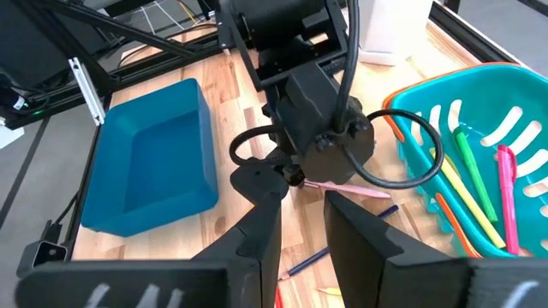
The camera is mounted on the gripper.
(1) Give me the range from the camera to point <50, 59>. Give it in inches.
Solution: 99.0 inches
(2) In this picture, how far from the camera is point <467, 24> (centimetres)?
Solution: 50.2 centimetres
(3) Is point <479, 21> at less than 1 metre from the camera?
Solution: nope
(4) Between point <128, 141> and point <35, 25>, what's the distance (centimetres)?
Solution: 29.2 centimetres
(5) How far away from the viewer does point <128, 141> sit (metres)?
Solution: 0.552 metres
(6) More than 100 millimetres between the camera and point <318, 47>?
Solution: yep
